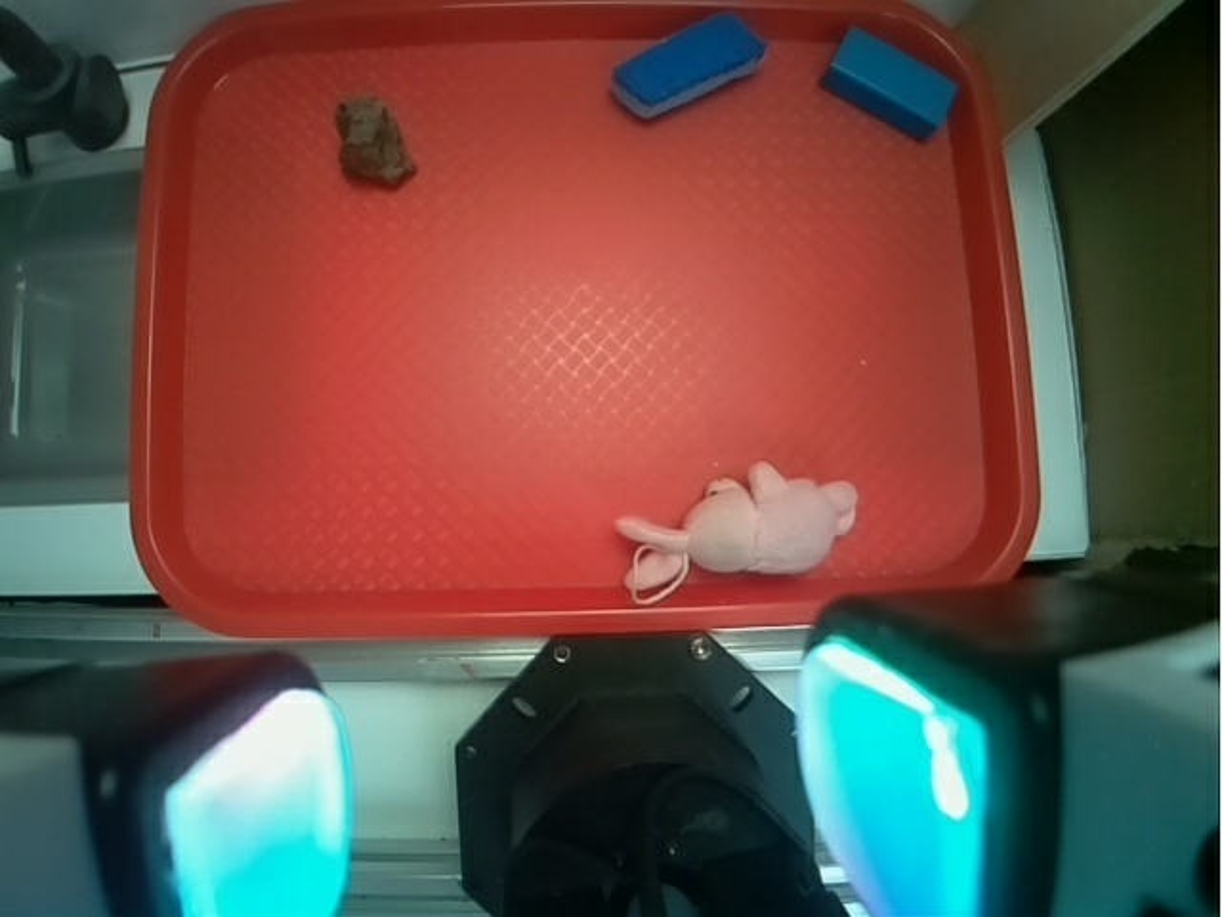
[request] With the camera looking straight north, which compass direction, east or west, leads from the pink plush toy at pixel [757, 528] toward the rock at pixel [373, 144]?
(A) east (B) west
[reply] (B) west
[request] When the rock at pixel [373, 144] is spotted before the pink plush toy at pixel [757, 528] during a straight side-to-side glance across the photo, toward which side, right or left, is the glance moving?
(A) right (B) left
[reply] (A) right
